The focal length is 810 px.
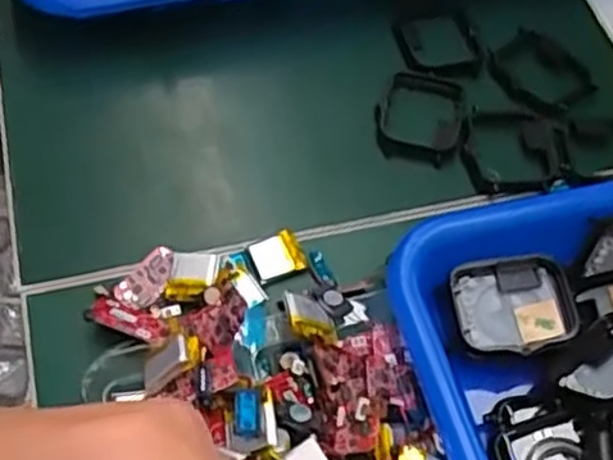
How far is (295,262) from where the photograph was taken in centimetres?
32.2

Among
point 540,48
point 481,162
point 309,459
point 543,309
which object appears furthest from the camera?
point 540,48

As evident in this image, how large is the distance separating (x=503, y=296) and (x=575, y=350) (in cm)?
3.1

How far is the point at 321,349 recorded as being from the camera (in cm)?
28.2

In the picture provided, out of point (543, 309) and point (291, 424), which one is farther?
point (543, 309)

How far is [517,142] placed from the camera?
0.365 m

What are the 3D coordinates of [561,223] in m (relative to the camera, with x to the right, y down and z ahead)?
(0.095, -0.002, 0.304)

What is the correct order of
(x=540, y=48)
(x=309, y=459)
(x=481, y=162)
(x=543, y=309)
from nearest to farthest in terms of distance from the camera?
(x=309, y=459), (x=543, y=309), (x=481, y=162), (x=540, y=48)

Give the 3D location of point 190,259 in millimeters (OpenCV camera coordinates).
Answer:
(-45, 12, 319)

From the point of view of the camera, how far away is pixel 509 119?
1.201ft

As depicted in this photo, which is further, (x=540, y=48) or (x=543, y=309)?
(x=540, y=48)

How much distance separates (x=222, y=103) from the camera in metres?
0.371

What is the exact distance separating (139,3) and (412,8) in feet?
0.422

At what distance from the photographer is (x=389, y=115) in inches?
14.36

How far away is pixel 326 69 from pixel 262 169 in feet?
0.194

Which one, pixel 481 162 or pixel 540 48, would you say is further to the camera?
pixel 540 48

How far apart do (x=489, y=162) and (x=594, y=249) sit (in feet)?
0.227

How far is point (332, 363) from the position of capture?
282 mm

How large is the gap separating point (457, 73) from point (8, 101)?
0.721 feet

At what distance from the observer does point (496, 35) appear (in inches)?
15.61

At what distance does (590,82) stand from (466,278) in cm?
13.9

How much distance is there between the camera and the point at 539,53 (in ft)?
1.271

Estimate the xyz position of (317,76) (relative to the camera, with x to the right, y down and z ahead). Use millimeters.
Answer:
(5, -70, 373)
